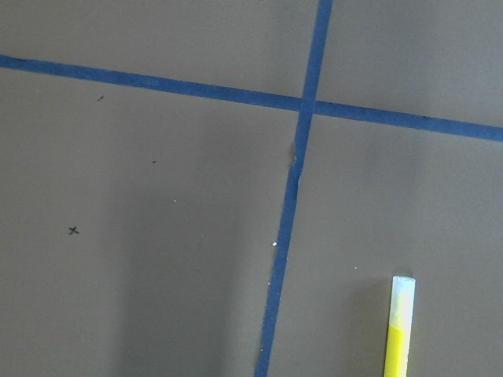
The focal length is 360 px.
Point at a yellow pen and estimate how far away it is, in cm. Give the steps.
Location: (404, 286)
Opposite edges: (388, 326), (410, 328)
Size in the image = sqrt((410 - 388)**2 + (328 - 326)**2) = 22 px
Actual size ~ 1.6 cm
Distance = focal length * actual size / size in the image = 360 * 1.6 / 22 = 26.2 cm
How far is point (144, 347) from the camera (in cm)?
27.4
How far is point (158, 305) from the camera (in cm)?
27.2
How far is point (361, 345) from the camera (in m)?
0.27
